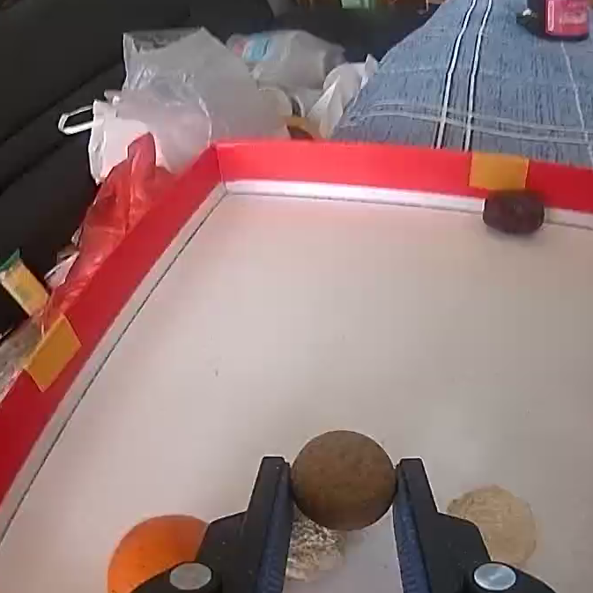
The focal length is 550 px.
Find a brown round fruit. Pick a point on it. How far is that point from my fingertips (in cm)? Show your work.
Where the fingertips would meet: at (340, 475), depth ≈ 13.1 cm
Brown round fruit: at (344, 474), depth ≈ 11.3 cm
Ahead = object depth - fingertip depth = 11.3 - 13.1 = -1.8 cm
Right of the fingertips ≈ 0.1 cm
Down from the fingertips ≈ -0.5 cm
Total distance = sqrt(ahead^2 + right^2 + down^2) = sqrt((-1.8)^2 + 0.1^2 + (-0.5)^2) = 1.9 cm
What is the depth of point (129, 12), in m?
0.883
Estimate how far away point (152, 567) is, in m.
0.103
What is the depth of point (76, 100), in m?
0.825
